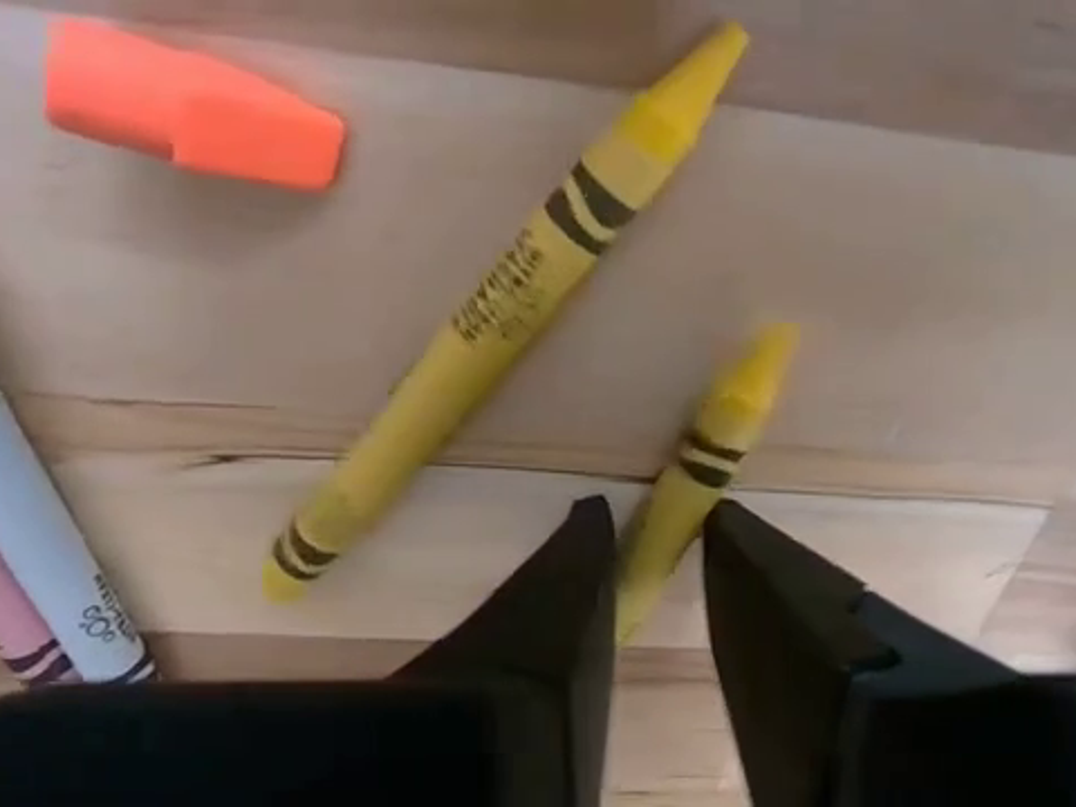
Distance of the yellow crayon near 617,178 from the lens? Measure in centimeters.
7.9 cm.
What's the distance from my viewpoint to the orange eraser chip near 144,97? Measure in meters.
0.067 m.
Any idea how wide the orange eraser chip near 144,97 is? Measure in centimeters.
1.1 cm.
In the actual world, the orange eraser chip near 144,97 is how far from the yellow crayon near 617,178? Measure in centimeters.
4.6 cm.
